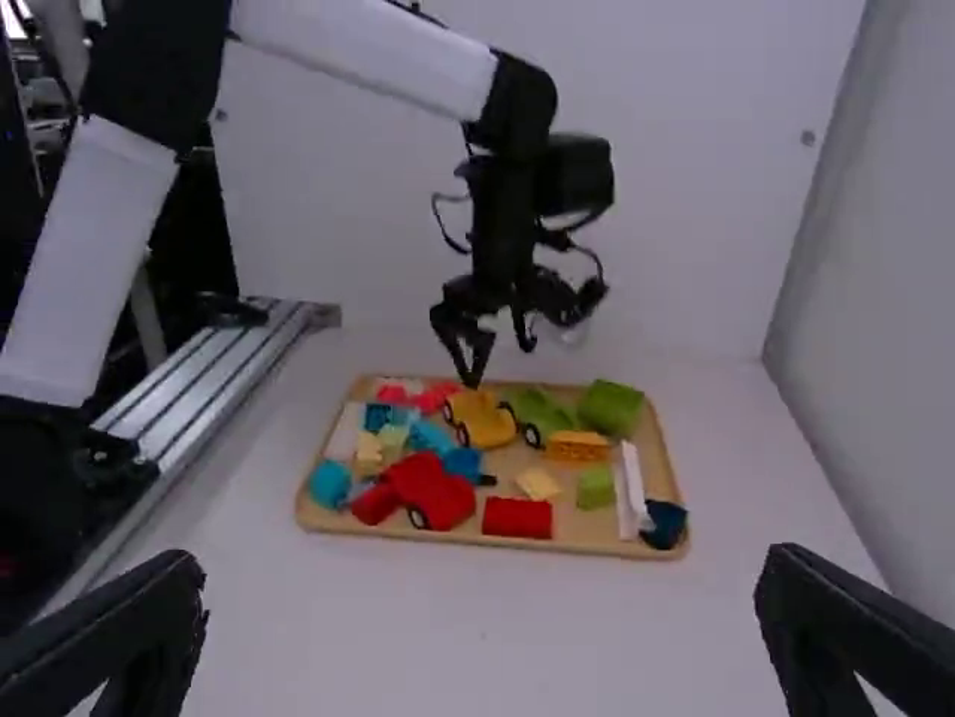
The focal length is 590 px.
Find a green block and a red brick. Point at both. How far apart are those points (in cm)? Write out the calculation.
Green block: at (611, 408), depth ≈ 66.1 cm
Red brick: at (518, 517), depth ≈ 54.2 cm
Difference in the image plane ≈ 14.5 cm
Depth difference = 66.1 - 54.2 = 11.9 cm
Total distance = sqrt(difference in the image plane^2 + depth difference^2) = sqrt(14.5^2 + 11.9^2) = 18.8 cm
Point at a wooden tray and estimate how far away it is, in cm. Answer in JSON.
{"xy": [457, 535], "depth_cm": 53.9}
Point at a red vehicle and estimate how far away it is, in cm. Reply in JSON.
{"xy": [430, 490], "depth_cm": 55.8}
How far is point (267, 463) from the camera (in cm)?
63.0
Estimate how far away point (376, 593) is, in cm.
49.3
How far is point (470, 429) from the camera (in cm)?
65.5
